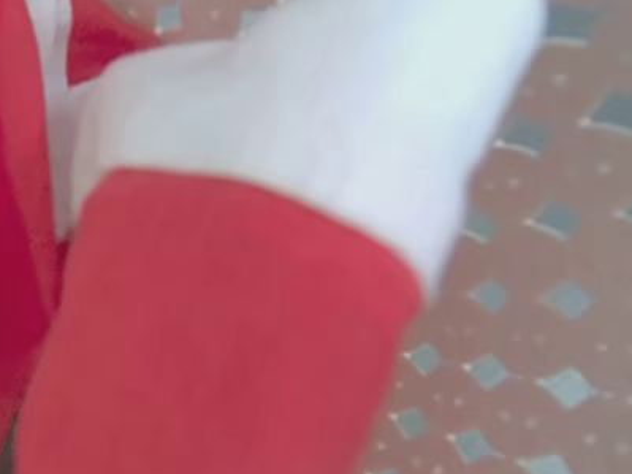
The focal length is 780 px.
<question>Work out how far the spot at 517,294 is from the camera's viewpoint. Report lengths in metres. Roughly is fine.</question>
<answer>0.12 m</answer>
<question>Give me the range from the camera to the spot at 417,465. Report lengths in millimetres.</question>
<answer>126 mm</answer>
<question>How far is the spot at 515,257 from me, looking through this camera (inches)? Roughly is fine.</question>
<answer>5 in</answer>
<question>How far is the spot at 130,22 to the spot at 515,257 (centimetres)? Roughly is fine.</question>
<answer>8 cm</answer>
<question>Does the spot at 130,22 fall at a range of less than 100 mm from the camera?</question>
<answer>Nope</answer>
